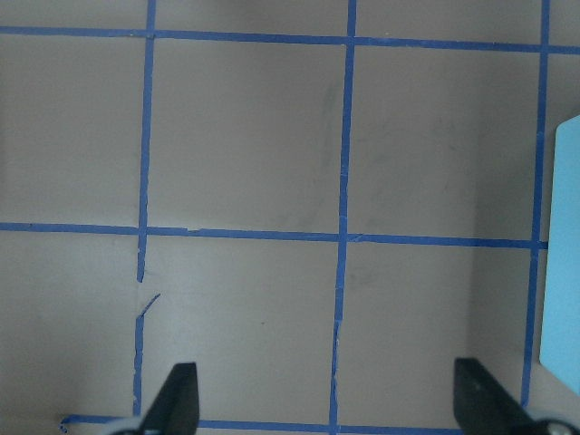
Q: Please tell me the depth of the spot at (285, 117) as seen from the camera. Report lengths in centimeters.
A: 51.1
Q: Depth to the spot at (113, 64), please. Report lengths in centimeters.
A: 50.8
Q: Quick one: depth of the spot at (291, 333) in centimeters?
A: 52.0
